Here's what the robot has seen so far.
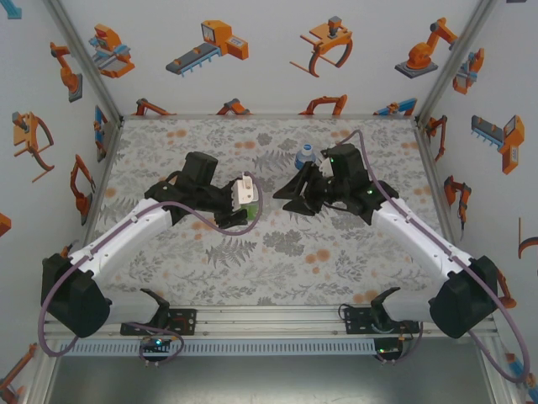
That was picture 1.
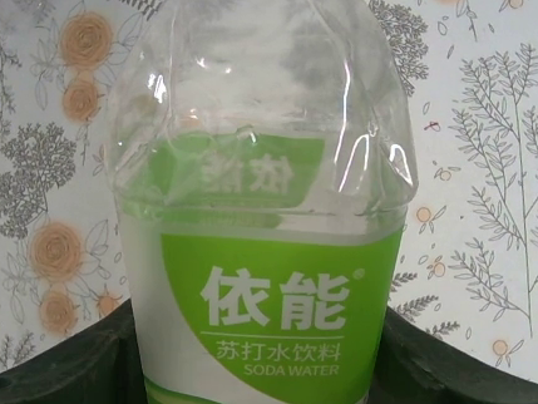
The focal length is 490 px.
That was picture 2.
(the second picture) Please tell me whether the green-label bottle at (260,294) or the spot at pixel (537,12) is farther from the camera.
The spot at pixel (537,12)
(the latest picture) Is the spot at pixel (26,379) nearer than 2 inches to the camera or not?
No
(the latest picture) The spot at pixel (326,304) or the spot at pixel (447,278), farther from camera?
The spot at pixel (447,278)
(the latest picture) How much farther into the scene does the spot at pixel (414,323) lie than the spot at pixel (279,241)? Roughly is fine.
8 inches
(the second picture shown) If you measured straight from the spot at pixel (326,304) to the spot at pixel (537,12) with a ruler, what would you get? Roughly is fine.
11 inches
